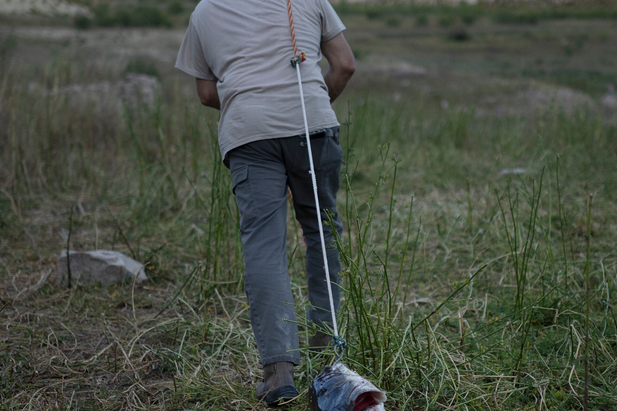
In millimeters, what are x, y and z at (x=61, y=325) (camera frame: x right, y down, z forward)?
(-1131, 550, 3622)

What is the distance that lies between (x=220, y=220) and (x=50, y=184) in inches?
117

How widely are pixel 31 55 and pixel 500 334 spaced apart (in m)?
10.4

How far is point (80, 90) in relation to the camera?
29.8 ft

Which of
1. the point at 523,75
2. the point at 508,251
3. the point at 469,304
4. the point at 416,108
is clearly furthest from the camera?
the point at 523,75

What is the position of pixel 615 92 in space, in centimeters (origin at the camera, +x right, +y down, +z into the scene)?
(495, -182, 1302)

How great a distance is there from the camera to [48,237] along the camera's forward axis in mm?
5124

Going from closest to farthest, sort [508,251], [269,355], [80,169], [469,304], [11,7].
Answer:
1. [269,355]
2. [469,304]
3. [508,251]
4. [80,169]
5. [11,7]

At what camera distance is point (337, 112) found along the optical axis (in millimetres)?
8897

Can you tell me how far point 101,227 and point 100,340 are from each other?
1925mm

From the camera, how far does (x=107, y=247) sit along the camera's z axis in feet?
15.8

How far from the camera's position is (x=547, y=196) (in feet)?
18.5

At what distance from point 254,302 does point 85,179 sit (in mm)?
4118

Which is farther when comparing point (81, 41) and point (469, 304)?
point (81, 41)

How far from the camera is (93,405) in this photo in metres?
2.88

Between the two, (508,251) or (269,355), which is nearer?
(269,355)

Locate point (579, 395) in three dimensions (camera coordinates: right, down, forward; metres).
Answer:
(0.98, 0.69, 2.88)

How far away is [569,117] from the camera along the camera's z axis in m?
10.3

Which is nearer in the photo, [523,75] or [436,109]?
[436,109]

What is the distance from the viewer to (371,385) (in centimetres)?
249

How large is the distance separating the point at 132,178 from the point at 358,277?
3.90 m

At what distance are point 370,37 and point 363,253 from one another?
17775mm

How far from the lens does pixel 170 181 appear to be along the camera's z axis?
588 cm
